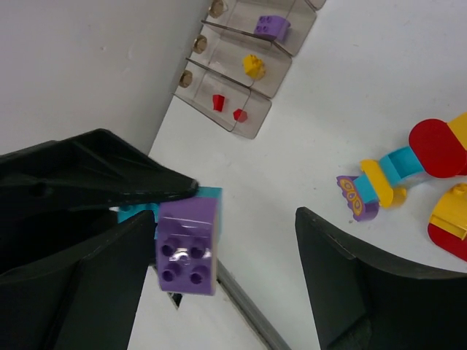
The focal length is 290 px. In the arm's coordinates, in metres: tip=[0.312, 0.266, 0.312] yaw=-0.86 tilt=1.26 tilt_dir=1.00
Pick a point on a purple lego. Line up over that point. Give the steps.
Purple lego: pixel (271, 27)
Spot straight below the gripper: (386, 237)
Offset right in the picture: about -0.109 m
Offset up in the picture: about 0.343 m
Picture right, in the arm's axes = (cos(yaw), sin(yaw)) = (cos(-0.86), sin(-0.86)) = (0.652, -0.758)
Picture up, in the arm's axes = (-sin(yaw), cos(yaw)) = (0.758, 0.652)
Move = offset right * picture right + offset up * picture up = -0.109 * (0.652, -0.758) + 0.343 * (0.758, 0.652) = (0.189, 0.306) m
Goal = tip + move = (0.312, 0.266) + (0.189, 0.306) = (0.501, 0.572) m
Distance to move = sqrt(0.189^2 + 0.306^2) = 0.360 m
Lined up to begin with (within 0.02 m)? 0.360 >= 0.02, so no
